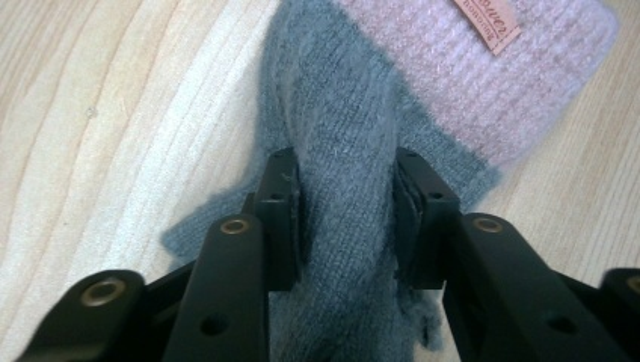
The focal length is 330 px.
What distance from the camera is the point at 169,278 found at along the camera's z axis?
69mm

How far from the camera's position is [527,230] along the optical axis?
0.387 ft

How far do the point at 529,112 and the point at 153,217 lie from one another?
0.427 ft

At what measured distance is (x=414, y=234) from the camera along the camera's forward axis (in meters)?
0.080

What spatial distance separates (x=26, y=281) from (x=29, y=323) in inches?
0.56

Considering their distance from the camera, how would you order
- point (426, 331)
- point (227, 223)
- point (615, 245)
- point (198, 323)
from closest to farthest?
point (198, 323), point (227, 223), point (426, 331), point (615, 245)

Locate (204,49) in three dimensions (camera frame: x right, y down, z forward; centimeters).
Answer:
(-4.4, -5.0, 12.4)

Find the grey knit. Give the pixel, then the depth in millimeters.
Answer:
(347, 136), 90 millimeters

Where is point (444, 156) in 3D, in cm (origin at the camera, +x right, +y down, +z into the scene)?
(4.1, -0.8, 10.7)

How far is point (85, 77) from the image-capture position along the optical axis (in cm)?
12.2

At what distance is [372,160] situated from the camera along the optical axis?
0.295 ft

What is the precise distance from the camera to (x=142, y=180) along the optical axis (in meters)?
0.117

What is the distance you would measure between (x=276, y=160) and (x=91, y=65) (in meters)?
0.087

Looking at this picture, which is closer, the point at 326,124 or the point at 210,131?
the point at 326,124

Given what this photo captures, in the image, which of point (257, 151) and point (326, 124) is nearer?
point (326, 124)

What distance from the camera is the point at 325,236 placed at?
0.087 meters

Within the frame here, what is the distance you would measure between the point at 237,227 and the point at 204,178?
0.049 m

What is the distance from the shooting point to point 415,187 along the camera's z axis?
8.3cm
